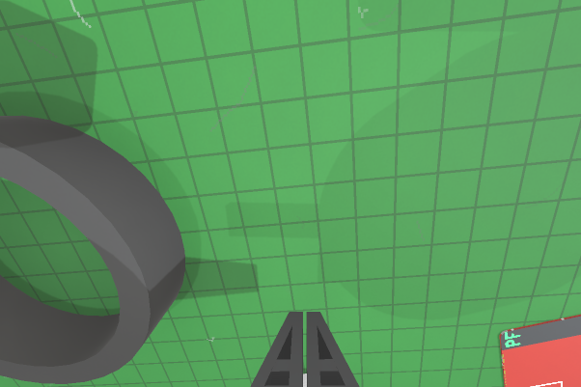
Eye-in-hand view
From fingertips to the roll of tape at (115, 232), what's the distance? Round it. 0.06 metres
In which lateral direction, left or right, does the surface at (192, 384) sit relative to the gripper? left
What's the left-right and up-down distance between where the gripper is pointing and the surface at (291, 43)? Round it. 0.00 metres to the left and 0.08 metres up
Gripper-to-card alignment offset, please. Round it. 0.12 metres to the right and 0.05 metres down
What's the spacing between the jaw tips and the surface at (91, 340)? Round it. 0.09 metres
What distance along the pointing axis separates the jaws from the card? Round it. 0.02 metres
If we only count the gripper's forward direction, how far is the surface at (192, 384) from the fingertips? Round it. 0.03 metres
